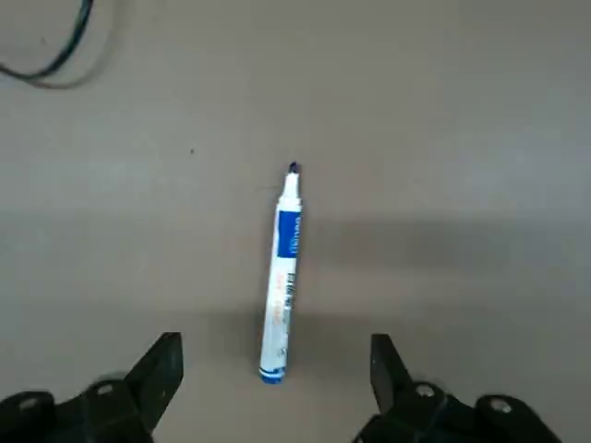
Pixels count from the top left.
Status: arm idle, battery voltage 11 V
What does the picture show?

A white and blue marker lies on a plain, light-coloured surface between two black gripper fingers, with part of a dark cable in the top left corner.

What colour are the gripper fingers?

Black

In its own camera frame, must the tool tip rise or drop to point straight at the marker seen at (282, 278)?

up

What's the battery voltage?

The battery voltage is 11 V.

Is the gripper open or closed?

The gripper is open.

